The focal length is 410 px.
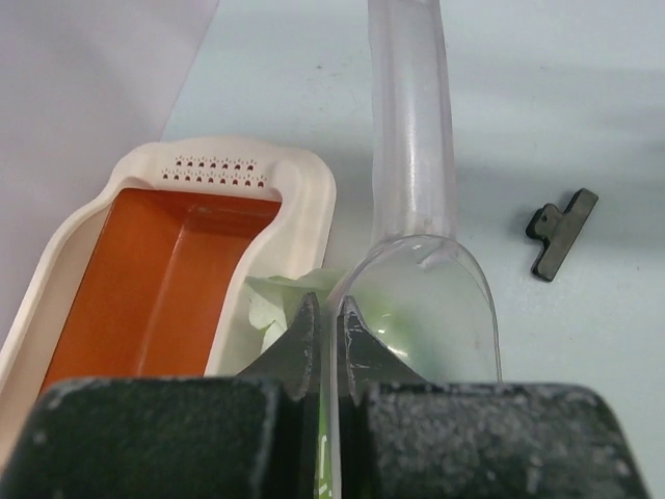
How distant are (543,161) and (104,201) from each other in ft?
1.584

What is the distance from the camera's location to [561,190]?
0.422 meters

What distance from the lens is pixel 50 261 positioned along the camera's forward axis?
39.6 centimetres

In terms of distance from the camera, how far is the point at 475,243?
0.434m

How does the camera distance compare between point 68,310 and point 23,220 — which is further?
point 23,220

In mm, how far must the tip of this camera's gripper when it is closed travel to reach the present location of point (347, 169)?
382

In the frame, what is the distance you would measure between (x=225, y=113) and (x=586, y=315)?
0.534 m

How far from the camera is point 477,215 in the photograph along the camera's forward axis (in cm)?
44.2

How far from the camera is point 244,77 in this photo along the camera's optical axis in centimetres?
61.8

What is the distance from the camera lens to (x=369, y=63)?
551 mm

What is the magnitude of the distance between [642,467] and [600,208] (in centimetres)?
23.4

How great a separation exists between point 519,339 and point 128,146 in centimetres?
57.6

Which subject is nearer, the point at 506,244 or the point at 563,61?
the point at 506,244

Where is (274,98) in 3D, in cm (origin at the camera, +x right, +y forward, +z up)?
(-8.9, 58.5, 22.3)

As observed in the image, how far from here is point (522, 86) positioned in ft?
1.542

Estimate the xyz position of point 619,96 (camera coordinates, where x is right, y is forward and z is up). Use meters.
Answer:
(0.305, 0.432, 0.168)

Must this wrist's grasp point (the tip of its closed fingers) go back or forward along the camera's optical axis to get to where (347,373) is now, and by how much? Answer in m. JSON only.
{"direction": "back", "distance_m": 0.067}

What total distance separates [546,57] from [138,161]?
48.8cm

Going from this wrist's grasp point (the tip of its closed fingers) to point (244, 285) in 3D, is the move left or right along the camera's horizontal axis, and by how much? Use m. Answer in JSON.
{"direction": "left", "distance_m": 0.071}

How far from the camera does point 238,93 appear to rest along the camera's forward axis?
2.007 ft

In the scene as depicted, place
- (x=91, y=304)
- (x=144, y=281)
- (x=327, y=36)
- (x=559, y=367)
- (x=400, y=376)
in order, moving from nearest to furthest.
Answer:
(x=400, y=376)
(x=559, y=367)
(x=91, y=304)
(x=144, y=281)
(x=327, y=36)

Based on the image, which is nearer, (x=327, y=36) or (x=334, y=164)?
(x=334, y=164)

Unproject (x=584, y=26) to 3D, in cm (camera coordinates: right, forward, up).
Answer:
(28.9, 46.7, 26.3)

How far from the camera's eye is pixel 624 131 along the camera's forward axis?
1.375 ft

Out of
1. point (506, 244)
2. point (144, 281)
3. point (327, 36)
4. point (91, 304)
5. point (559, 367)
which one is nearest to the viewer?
point (559, 367)

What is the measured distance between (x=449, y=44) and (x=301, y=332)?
525 mm

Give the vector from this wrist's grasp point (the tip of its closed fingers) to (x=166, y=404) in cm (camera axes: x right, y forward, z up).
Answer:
(-1.2, -11.6, 0.5)
